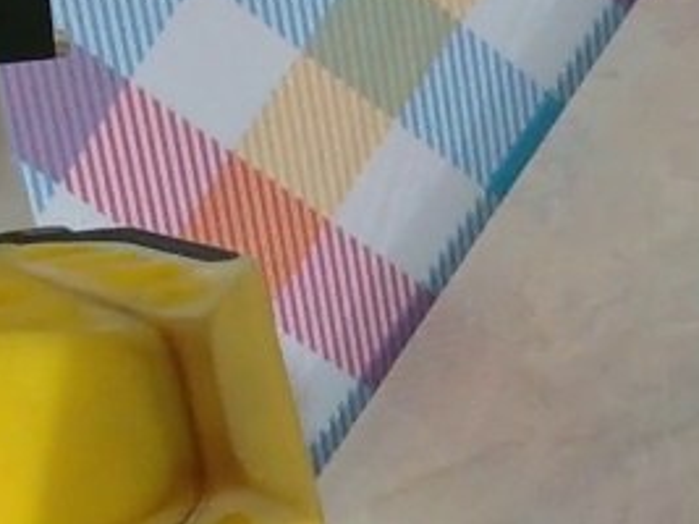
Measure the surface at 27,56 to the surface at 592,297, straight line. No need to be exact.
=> about 17 in
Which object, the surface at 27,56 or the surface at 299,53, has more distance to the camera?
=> the surface at 299,53
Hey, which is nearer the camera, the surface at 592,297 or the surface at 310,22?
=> the surface at 592,297
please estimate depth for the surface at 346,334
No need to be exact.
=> about 31 in
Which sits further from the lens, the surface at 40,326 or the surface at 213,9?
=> the surface at 213,9
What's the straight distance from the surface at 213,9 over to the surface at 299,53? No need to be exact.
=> about 3 in
